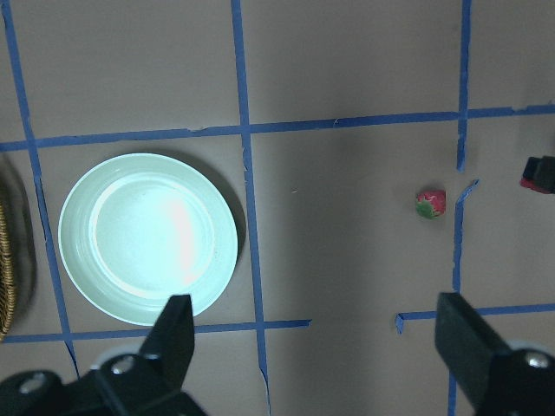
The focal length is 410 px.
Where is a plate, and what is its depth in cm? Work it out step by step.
Location: (147, 231)
Endpoints: (62, 257), (233, 218)
Size in pixels = sqrt((233 - 62)^2 + (257 - 218)^2) = 175 px
Real size ≈ 19.7 cm
Distance from the camera = focal length * real size / size in pixels = 410 * 19.7 / 175 = 46.2 cm
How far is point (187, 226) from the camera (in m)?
0.47
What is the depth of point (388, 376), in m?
0.52
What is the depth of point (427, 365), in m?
0.51
